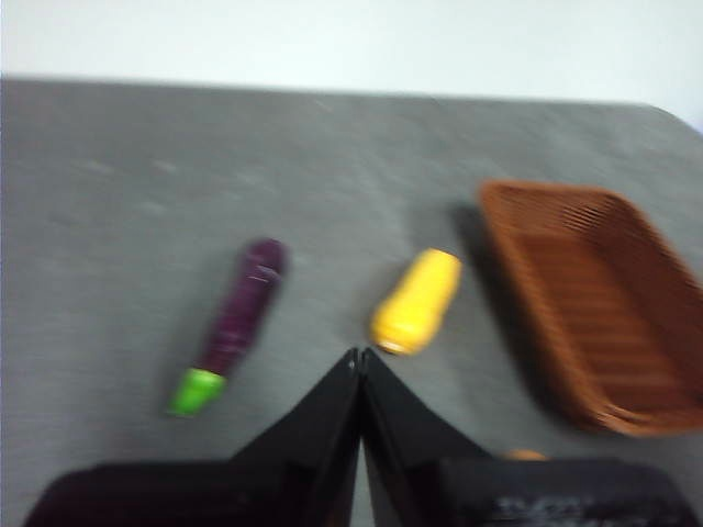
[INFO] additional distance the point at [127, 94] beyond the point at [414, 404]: 53.6 cm
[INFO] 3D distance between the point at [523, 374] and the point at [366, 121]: 43.3 cm
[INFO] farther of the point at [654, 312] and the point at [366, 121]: the point at [366, 121]
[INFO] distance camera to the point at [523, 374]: 43.2 cm
